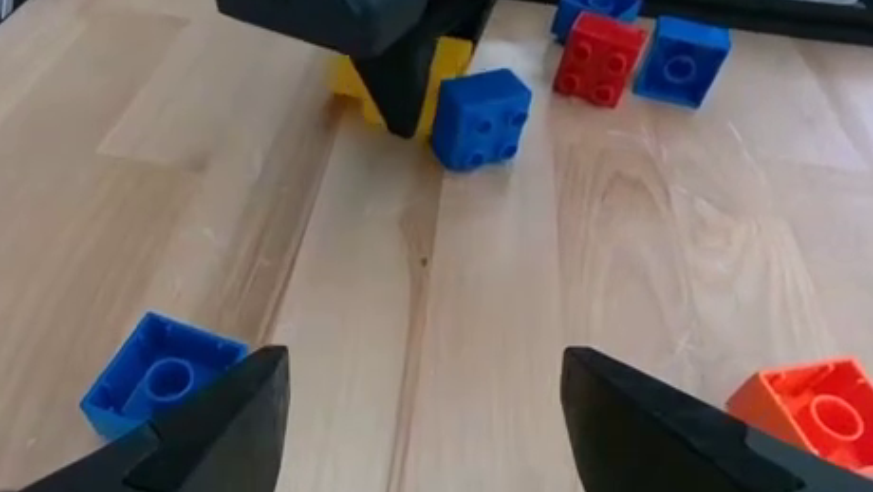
Q: In this photo, with respect to the orange block seen at (830, 416), does the small blue block seen at (162, 371) appear left or right?
A: left
Q: Will moving the gripper forward by 0.081 meters overshoot the small blue block seen at (162, 371) at the fingertips?
A: yep
Q: If the gripper moves 0.072 meters forward, will its fingertips overshoot the orange block seen at (830, 416)?
A: yep
